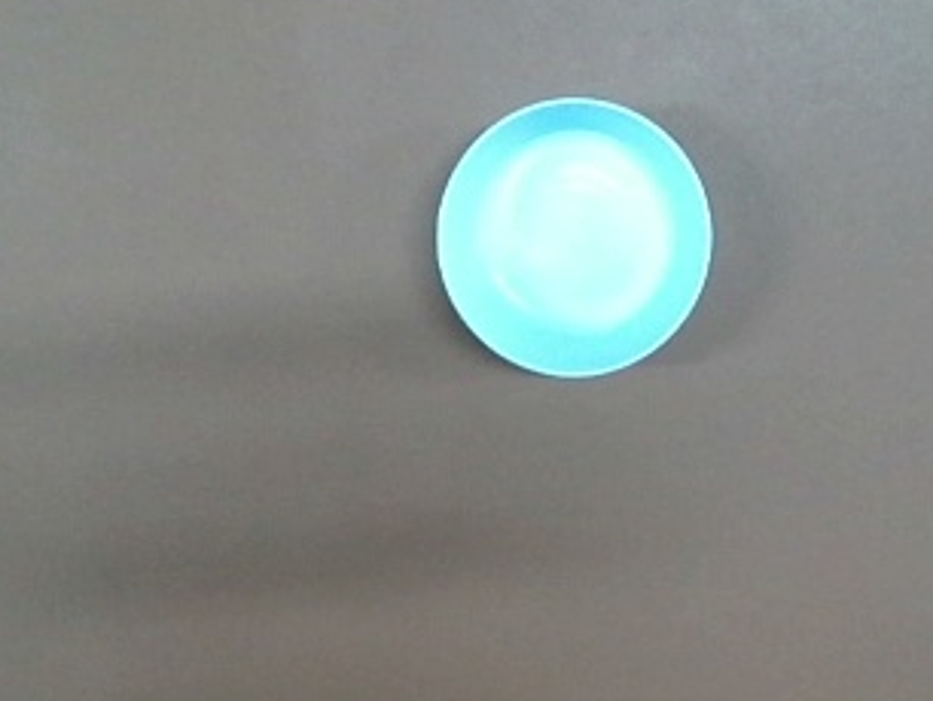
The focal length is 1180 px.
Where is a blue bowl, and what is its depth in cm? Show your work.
Position in the image: (574, 239)
Edge pixels: (573, 99), (573, 376)
Apparent size = 376 - 99 = 277 px
True size ≈ 12.3 cm
Distance = focal length × true size / apparent size = 1180 × 12.3 / 277 = 52.4 cm
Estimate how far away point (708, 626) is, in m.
0.61
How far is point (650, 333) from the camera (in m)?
0.54
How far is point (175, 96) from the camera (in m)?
0.55
